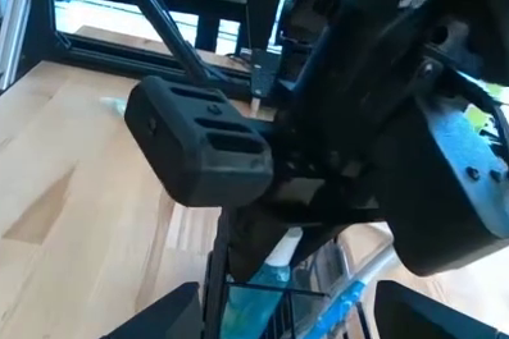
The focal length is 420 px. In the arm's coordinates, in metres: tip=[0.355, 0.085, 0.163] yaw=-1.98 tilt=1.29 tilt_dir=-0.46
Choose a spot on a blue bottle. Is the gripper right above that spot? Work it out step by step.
Blue bottle: pixel (251, 306)
Where the gripper would land: below the picture
Error right in the picture ≈ 0.004 m
Error up in the picture ≈ 0.080 m
Picture right, in the arm's axes = (cos(yaw), sin(yaw)) = (cos(-1.98), sin(-1.98)) = (-0.398, -0.917)
Picture up, in the arm's axes = (-sin(yaw), cos(yaw)) = (0.917, -0.398)
Move = error right × picture right + error up × picture up = 0.004 × (-0.398, -0.917) + 0.080 × (0.917, -0.398) = (0.072, -0.036) m
New position = tip + move = (0.355, 0.085) + (0.072, -0.036) = (0.427, 0.049) m
Length of the move = √(0.072² + (-0.036)²) = 0.080 m
Lined up (within 0.02 m)? 0.080 ≥ 0.02, so no
